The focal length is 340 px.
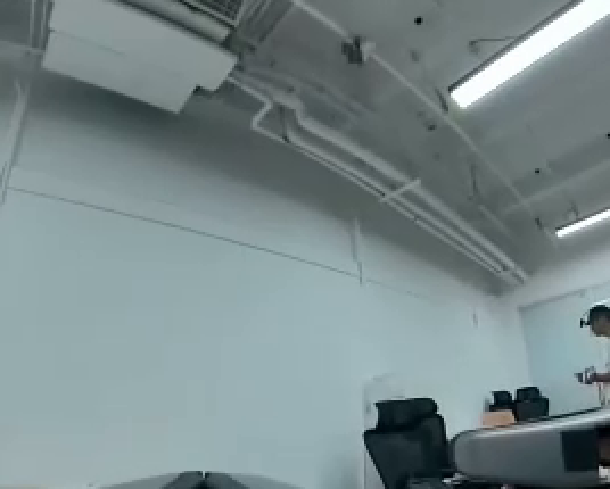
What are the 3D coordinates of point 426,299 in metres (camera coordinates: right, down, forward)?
(1.364, 0.574, 3.869)

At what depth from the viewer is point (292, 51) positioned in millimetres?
2736

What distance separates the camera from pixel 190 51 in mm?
1747

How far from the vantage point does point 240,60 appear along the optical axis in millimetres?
2059

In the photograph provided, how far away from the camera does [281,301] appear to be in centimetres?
229.6

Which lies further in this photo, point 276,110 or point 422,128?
point 422,128

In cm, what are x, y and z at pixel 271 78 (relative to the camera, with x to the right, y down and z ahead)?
(-17.5, -108.9, 220.6)

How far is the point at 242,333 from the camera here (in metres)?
1.969

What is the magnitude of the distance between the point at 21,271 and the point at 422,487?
231.7 centimetres

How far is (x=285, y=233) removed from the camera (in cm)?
261.8

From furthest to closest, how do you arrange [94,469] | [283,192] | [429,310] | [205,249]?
1. [429,310]
2. [283,192]
3. [205,249]
4. [94,469]

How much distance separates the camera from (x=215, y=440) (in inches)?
61.58

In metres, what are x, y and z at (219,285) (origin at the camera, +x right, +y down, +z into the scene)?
(-0.501, 0.240, 1.992)

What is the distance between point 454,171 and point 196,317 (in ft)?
12.996

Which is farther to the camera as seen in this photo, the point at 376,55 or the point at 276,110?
the point at 276,110

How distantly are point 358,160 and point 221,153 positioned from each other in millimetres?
1072

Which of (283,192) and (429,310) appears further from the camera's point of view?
(429,310)

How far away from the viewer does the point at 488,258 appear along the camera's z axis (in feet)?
15.173

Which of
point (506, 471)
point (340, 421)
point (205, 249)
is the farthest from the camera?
point (340, 421)

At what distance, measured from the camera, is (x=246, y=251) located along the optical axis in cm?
225.9

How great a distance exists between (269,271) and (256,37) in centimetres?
170.5

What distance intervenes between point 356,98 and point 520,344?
17.179ft

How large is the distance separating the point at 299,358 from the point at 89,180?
171.6cm
